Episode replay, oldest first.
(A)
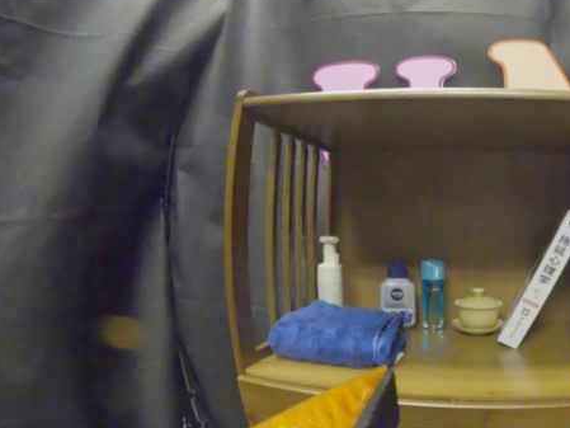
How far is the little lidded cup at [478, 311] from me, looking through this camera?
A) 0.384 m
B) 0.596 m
B) 0.596 m
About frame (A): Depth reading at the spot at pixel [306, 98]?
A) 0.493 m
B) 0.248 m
A) 0.493 m
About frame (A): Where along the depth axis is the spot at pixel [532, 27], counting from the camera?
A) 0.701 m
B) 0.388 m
A) 0.701 m
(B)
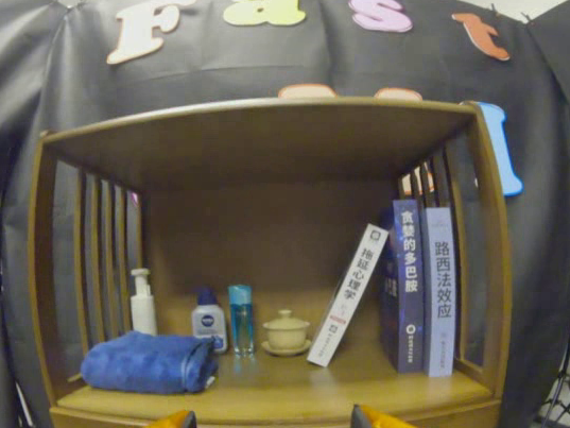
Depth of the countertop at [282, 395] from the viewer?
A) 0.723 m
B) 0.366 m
B) 0.366 m
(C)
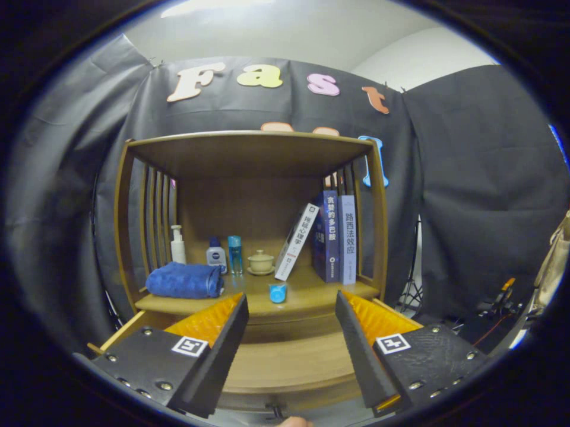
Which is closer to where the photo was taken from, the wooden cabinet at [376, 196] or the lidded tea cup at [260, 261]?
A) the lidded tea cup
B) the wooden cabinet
B) the wooden cabinet
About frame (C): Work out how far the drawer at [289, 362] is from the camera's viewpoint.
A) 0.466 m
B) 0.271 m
B) 0.271 m
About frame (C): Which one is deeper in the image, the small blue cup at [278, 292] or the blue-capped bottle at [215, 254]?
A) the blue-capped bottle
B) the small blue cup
A) the blue-capped bottle
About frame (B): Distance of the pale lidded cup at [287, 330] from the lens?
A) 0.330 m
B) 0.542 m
B) 0.542 m
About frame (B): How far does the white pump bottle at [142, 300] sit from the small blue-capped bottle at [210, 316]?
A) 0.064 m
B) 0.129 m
B) 0.129 m
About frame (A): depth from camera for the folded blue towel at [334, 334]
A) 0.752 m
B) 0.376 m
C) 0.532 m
C) 0.532 m
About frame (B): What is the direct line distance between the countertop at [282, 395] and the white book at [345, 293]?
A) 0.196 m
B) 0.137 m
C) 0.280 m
A) 0.196 m
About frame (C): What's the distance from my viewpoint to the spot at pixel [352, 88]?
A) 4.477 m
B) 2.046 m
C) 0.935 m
C) 0.935 m
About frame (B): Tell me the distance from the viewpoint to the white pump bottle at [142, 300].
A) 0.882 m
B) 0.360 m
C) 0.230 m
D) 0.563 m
D) 0.563 m
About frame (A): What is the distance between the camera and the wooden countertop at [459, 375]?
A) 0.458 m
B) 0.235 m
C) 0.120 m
A) 0.458 m
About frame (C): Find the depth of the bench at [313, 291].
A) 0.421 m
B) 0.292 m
A) 0.421 m
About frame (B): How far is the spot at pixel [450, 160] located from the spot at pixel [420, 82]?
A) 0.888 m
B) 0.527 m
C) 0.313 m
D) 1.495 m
B) 0.527 m
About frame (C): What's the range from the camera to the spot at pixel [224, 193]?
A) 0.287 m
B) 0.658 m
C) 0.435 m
B) 0.658 m
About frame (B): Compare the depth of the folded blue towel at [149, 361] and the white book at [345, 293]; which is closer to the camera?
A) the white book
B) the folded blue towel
B) the folded blue towel
